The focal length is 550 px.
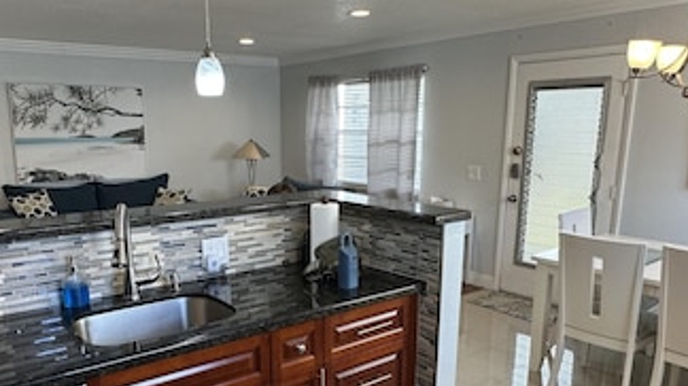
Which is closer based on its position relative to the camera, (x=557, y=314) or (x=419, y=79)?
(x=557, y=314)

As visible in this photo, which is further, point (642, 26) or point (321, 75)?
point (321, 75)

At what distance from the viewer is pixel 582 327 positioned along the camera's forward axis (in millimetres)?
3041

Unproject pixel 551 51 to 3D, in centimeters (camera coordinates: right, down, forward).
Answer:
(155, -105, 445)

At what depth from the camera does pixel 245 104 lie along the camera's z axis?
6.97 m

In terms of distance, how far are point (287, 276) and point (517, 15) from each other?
124 inches

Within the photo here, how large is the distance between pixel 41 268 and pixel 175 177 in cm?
480

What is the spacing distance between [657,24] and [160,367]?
3.88 m

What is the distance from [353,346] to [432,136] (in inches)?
143

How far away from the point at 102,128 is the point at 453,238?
4.81 meters

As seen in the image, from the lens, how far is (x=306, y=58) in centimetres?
675

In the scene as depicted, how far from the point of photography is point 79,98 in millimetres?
5622

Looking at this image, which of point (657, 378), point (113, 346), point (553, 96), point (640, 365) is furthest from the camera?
point (553, 96)

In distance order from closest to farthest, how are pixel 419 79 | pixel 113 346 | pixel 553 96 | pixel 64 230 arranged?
pixel 113 346, pixel 64 230, pixel 553 96, pixel 419 79

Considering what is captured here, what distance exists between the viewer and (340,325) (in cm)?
193

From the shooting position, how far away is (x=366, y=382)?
2.06m

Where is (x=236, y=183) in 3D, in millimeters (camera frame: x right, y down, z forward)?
(-1398, -103, 7014)

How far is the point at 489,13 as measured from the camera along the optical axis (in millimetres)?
4332

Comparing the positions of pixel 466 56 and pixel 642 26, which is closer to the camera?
pixel 642 26

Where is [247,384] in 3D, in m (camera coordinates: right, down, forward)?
(-0.31, 0.62, 1.70)

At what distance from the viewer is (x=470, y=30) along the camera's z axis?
494 centimetres

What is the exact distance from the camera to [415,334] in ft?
7.24

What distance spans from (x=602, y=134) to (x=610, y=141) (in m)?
0.09
